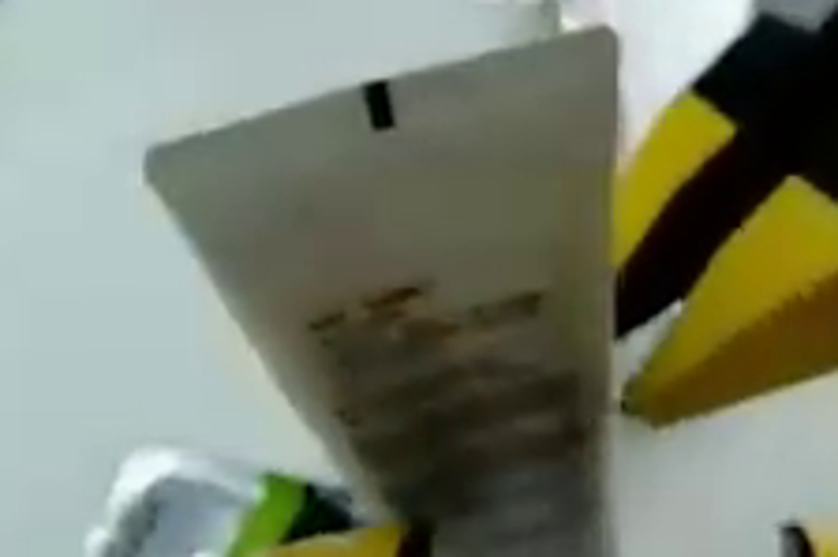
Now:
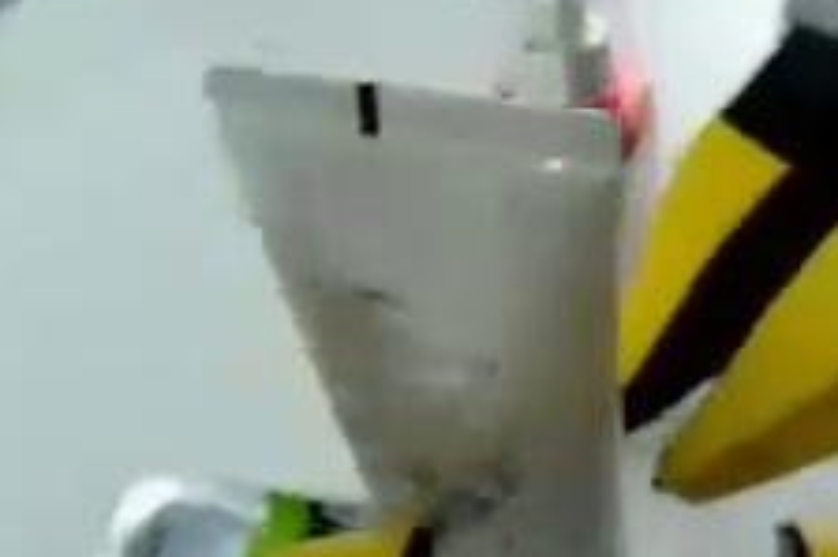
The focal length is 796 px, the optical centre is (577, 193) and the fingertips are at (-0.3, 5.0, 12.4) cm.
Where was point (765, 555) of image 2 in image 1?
[764, 547]
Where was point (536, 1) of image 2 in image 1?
[518, 4]
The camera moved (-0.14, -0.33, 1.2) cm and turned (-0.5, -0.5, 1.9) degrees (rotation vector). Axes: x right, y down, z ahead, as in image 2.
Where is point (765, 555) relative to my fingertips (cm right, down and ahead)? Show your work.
Same point in image 1: (764, 547)
Lens distortion: too large to triangulate
Depth by eye ≈ 22.0 cm
Right of the camera ≈ 5.7 cm
Down from the camera ≈ 11.0 cm
From the fingertips = (right, down, depth) − fingertips = (5.7, 11.0, 22.0) − (-0.3, 5.0, 12.4) = (6.0, 6.0, 9.6) cm
Between the fingers? no
